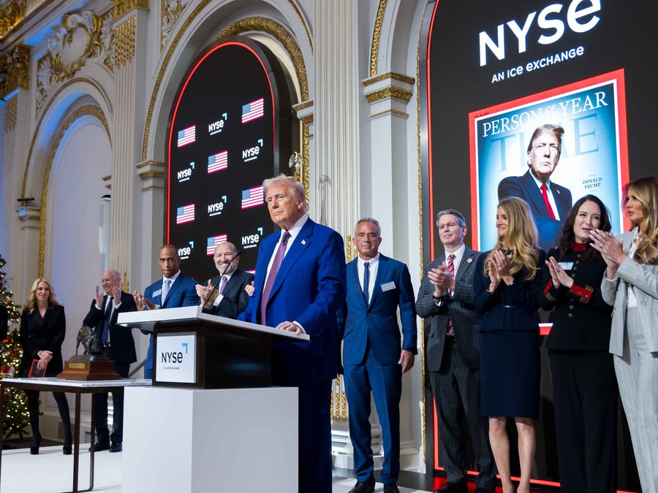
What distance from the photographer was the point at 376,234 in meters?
4.56

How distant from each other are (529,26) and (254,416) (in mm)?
3349

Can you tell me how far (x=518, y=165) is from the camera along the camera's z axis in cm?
459

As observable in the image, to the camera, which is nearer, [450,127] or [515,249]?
[515,249]

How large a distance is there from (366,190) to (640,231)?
2.65 metres

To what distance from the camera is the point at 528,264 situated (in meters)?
3.69

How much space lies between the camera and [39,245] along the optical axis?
10.9 metres

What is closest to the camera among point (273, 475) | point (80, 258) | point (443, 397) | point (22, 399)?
point (273, 475)

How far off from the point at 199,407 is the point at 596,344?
6.37 feet

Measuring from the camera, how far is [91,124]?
990 centimetres

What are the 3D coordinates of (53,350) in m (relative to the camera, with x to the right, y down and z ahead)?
(-2.39, 0.90, 6.40)

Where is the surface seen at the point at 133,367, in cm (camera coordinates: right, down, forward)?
(-208, 128, 787)

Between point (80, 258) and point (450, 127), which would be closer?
point (450, 127)

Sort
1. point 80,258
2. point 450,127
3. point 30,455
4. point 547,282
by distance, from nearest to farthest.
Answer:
point 547,282 → point 450,127 → point 30,455 → point 80,258

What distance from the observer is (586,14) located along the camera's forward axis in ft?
14.4

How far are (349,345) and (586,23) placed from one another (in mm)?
2370

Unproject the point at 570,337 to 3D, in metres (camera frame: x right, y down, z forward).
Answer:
(1.10, 0.41, 3.39)

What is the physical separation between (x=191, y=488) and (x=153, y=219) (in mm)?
6293

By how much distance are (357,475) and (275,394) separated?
206 centimetres

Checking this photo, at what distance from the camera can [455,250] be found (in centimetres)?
431

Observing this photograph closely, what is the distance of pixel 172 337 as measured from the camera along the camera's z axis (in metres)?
2.48

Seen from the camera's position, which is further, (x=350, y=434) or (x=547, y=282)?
(x=350, y=434)

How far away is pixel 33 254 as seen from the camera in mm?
10903
